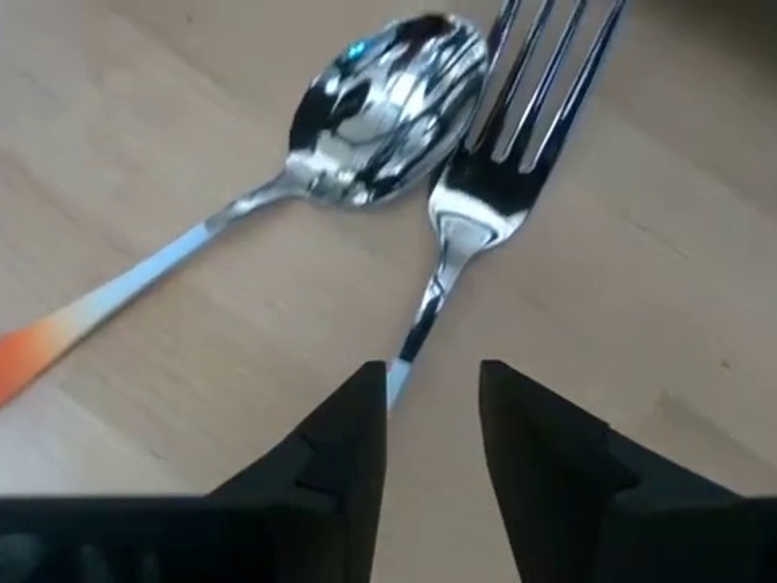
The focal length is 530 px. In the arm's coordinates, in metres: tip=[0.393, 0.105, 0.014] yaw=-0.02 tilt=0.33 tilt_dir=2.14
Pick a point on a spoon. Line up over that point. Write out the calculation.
Spoon: at (368, 112)
Where the gripper would land: (447, 363)
Error right in the image: about -0.016 m
Error up in the image: about 0.056 m
Image right, in the arm's axes = (cos(yaw), sin(yaw)) = (cos(-0.02), sin(-0.02)) = (1.000, -0.020)
Image up, in the arm's axes = (-sin(yaw), cos(yaw)) = (0.020, 1.000)
Move = error right * image right + error up * image up = -0.016 * (1.000, -0.020) + 0.056 * (0.020, 1.000) = (-0.015, 0.056) m
Target = tip + move = (0.393, 0.105) + (-0.015, 0.056) = (0.378, 0.161) m
Distance to move = sqrt((-0.015)^2 + 0.056^2) = 0.058 m
Lined up before moving (within 0.02 m)? 0.058 >= 0.02, so no
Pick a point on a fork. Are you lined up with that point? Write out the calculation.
Fork: at (499, 154)
Where the gripper would land: (447, 363)
Error right in the image: about 0.011 m
Error up in the image: about 0.048 m
Image right, in the arm's axes = (cos(yaw), sin(yaw)) = (cos(-0.02), sin(-0.02)) = (1.000, -0.020)
Image up, in the arm's axes = (-sin(yaw), cos(yaw)) = (0.020, 1.000)
Move = error right * image right + error up * image up = 0.011 * (1.000, -0.020) + 0.048 * (0.020, 1.000) = (0.012, 0.048) m
Target = tip + move = (0.393, 0.105) + (0.012, 0.048) = (0.405, 0.153) m
Distance to move = sqrt(0.012^2 + 0.048^2) = 0.049 m
Lined up (within 0.02 m)? 0.049 >= 0.02, so no
